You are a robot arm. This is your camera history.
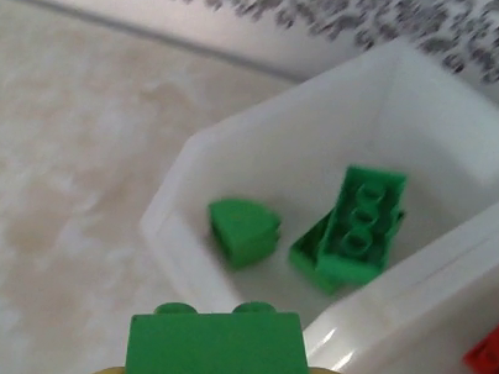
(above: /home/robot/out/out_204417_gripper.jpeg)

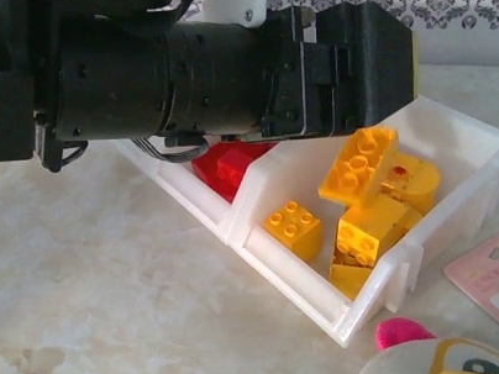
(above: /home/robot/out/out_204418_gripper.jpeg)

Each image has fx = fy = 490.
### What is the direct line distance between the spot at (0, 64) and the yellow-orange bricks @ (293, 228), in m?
0.244 metres.

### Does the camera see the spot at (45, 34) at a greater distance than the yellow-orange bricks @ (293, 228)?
No.

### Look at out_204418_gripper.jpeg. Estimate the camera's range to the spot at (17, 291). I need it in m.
0.414 metres.

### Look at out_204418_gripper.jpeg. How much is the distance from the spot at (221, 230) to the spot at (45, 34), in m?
0.239 metres.

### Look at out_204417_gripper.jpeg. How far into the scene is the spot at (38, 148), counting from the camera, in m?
0.349 metres.

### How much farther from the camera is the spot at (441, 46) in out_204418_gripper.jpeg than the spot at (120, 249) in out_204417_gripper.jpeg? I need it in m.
0.254 metres.

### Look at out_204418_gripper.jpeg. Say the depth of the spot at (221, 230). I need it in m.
0.389 metres.

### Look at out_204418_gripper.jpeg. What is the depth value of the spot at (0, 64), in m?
0.168 metres.

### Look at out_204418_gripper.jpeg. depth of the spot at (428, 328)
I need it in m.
0.345 metres.

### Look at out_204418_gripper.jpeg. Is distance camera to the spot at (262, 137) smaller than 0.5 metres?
Yes.

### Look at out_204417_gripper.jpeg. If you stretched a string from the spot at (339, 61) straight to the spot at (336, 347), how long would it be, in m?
0.242 metres.

